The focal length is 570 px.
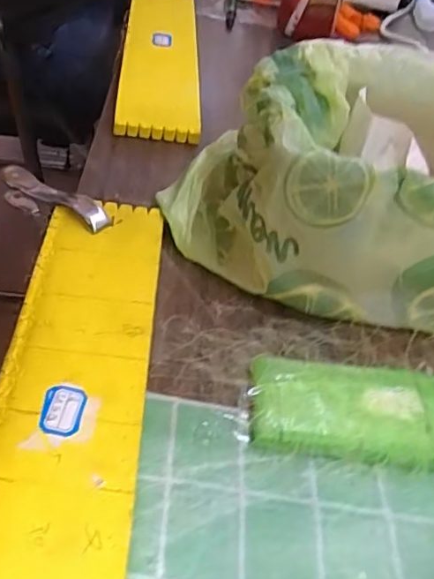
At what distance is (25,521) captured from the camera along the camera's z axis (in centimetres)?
25.8

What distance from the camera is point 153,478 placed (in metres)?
0.297

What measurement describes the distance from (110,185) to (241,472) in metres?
0.262

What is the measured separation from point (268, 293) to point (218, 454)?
4.58 inches

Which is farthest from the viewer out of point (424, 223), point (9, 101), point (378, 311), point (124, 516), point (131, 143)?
point (9, 101)

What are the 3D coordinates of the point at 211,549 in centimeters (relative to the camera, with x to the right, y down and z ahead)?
(-0.3, 12.3, 27.9)

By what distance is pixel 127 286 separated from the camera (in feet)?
1.206

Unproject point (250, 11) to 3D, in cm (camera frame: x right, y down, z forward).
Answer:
(4.9, -40.1, 81.6)

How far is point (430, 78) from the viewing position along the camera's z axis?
1.333ft

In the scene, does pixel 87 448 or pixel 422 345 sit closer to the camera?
pixel 87 448

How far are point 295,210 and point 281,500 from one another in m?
0.161

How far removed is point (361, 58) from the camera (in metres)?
0.404

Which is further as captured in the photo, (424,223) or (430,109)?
(430,109)

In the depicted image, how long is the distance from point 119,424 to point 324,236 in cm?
16.3

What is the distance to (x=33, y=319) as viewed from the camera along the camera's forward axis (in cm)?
33.9

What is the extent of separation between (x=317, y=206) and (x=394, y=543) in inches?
7.15

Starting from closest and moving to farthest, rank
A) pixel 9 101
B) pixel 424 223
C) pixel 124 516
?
1. pixel 124 516
2. pixel 424 223
3. pixel 9 101

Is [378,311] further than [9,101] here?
No

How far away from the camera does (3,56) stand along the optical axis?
835 millimetres

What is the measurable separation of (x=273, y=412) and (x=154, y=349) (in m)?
0.081

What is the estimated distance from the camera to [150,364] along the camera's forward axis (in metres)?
0.345

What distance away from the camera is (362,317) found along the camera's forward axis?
0.386 m

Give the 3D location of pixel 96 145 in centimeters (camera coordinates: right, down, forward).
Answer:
(-10.7, -12.8, 49.3)
